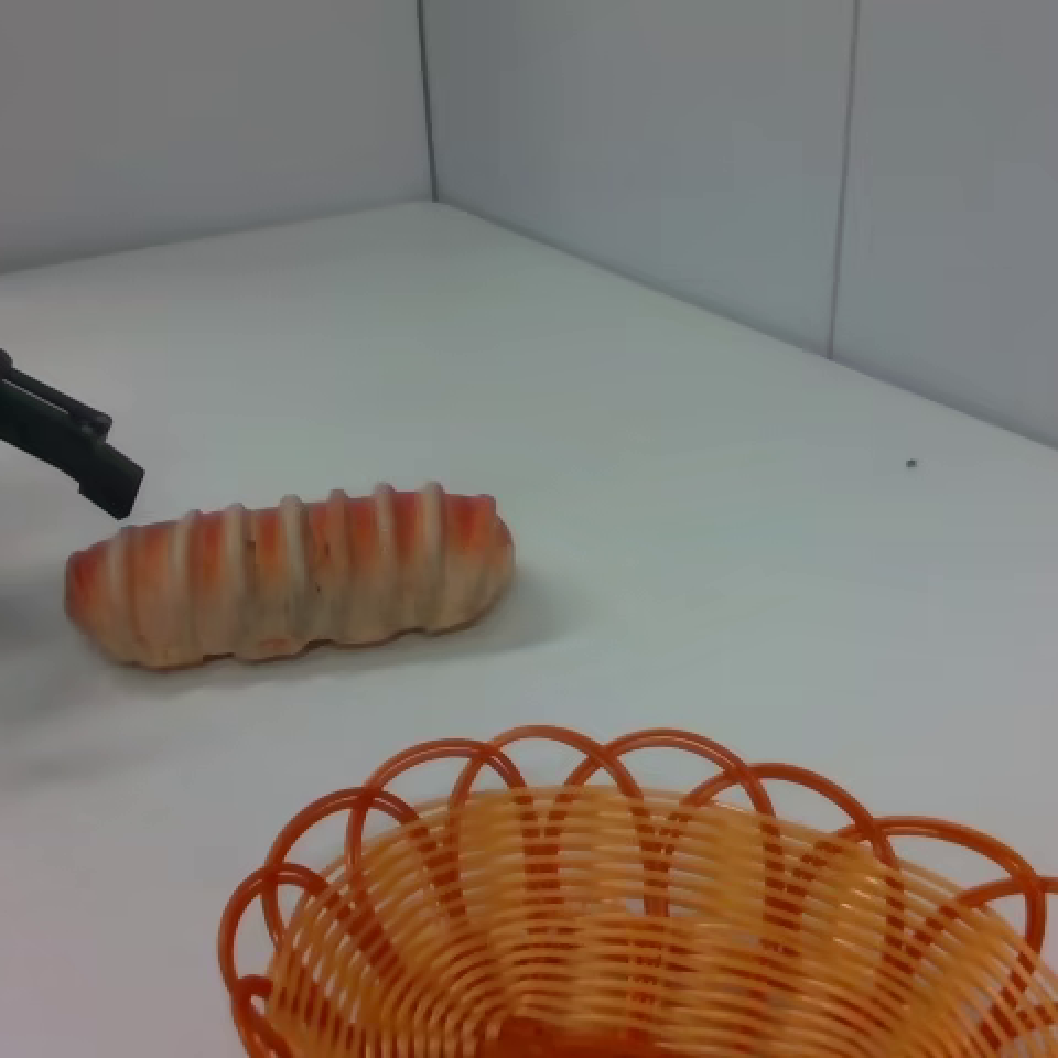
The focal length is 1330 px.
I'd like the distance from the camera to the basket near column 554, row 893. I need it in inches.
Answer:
Seen from the camera, the basket near column 554, row 893 lies at a depth of 12.1in.
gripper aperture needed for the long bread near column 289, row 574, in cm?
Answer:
The true width of the long bread near column 289, row 574 is 5.0cm.
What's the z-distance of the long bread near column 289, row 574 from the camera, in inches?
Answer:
Looking through the camera, the long bread near column 289, row 574 is about 16.5in away.
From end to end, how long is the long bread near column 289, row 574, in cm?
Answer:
Judging from the image, the long bread near column 289, row 574 is about 14.4cm long.
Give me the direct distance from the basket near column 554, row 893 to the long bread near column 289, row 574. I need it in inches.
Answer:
Straight-line distance, the basket near column 554, row 893 to the long bread near column 289, row 574: 6.1in.
